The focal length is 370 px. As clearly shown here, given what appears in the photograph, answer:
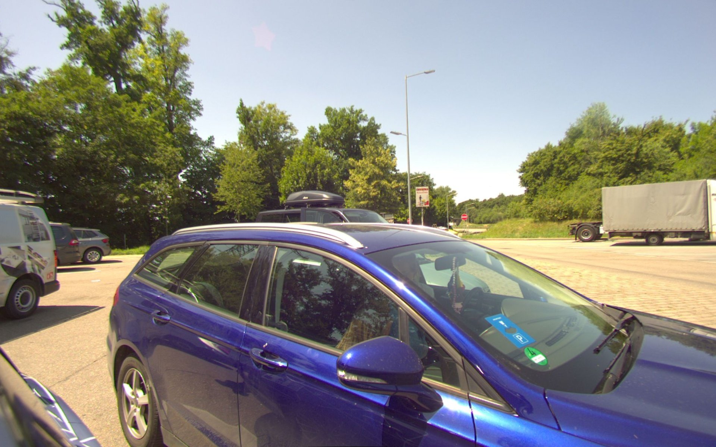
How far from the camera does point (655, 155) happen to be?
34.3 m

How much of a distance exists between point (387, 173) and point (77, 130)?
22.9m

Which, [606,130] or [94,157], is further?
[606,130]

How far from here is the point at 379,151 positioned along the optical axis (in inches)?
995

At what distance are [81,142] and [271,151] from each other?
25.1 meters

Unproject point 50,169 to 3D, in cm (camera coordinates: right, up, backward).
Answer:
(-1857, 314, -2289)

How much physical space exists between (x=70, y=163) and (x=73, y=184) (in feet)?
4.24

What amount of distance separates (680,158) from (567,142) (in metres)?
19.4

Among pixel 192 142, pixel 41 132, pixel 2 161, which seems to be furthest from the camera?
pixel 192 142

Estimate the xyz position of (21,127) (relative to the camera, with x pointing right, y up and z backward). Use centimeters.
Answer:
(-1906, 529, -2144)

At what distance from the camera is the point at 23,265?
6.22m

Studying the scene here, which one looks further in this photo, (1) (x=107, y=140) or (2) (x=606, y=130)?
(2) (x=606, y=130)

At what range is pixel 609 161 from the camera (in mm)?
37593

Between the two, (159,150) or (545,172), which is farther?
(545,172)

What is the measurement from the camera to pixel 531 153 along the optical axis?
5128cm

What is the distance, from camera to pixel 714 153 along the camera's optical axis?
3283cm

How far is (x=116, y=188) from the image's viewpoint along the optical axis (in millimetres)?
24809

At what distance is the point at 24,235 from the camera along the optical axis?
6.31 m

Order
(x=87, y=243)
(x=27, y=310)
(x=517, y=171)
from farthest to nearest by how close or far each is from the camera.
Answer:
(x=517, y=171) → (x=87, y=243) → (x=27, y=310)

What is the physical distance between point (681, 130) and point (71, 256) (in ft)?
174

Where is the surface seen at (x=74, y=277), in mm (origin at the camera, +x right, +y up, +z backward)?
(-8821, -1693, -11783)

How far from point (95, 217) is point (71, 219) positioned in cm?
190

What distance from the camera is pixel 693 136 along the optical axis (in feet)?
119
